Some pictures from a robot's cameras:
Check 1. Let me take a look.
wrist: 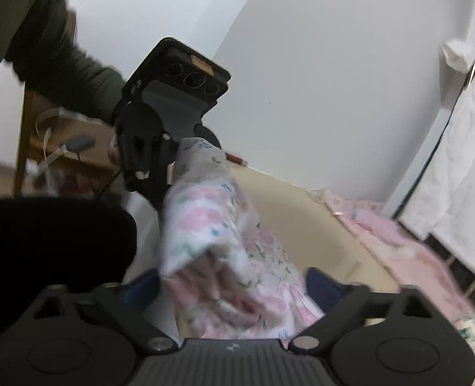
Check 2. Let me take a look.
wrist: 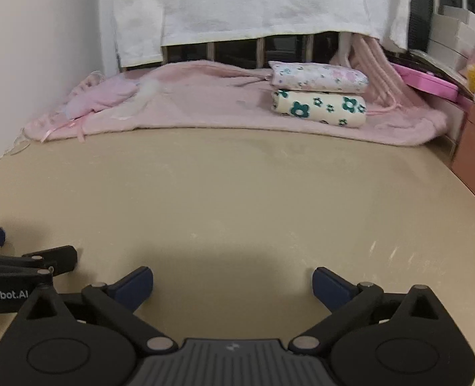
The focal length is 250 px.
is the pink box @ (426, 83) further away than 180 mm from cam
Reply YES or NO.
YES

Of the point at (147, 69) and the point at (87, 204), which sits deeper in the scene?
the point at (147, 69)

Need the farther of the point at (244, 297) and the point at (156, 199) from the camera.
the point at (156, 199)

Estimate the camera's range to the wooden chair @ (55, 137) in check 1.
728 mm

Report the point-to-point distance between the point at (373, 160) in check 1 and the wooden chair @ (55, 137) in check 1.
1149 mm

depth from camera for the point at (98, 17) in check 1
814 mm

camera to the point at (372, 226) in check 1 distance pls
611 mm

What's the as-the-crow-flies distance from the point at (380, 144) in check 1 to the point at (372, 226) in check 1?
316 mm

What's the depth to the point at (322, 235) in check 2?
193 mm

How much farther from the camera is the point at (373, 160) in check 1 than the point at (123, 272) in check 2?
624 mm

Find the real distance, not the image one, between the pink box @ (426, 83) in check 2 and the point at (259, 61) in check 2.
421 mm

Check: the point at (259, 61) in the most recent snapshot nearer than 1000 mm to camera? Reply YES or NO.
YES

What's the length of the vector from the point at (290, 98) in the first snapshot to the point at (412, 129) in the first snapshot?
582 mm

